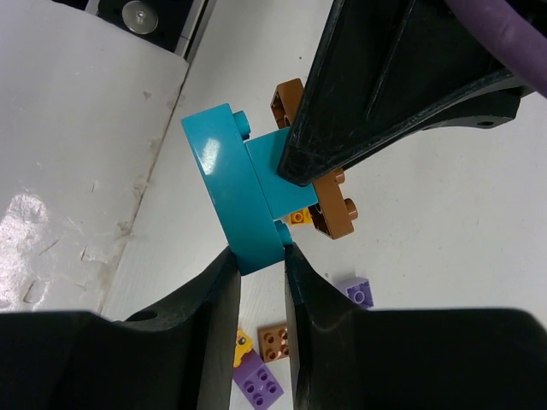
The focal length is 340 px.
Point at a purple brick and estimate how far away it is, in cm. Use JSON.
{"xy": [258, 383], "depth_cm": 31.7}
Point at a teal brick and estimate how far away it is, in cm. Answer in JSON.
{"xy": [235, 189], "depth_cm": 12.7}
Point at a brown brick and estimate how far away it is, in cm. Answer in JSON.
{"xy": [333, 201], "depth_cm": 13.3}
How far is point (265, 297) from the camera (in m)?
0.345
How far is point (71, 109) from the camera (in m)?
0.284
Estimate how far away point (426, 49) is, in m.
0.112
